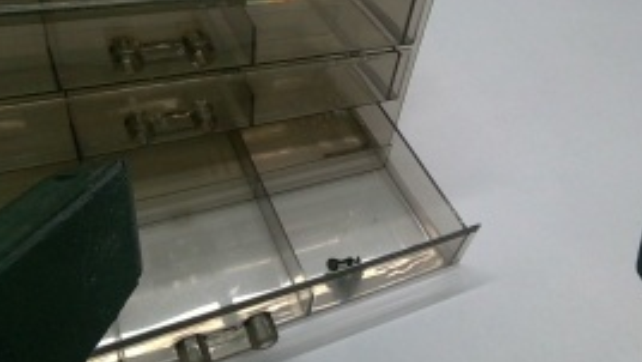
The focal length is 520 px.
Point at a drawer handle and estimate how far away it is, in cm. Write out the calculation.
Pixel: (132, 53)
Edge pixels: (111, 56), (212, 47)
Span in pixels = sqrt((212 - 111)**2 + (56 - 47)**2) = 101 px
Physical span ~ 3.4 cm
Depth = focal length * physical span / span in pixels = 520 * 3.4 / 101 = 17.5 cm
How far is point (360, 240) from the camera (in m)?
0.249
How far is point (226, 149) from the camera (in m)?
0.276
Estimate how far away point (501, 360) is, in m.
0.218
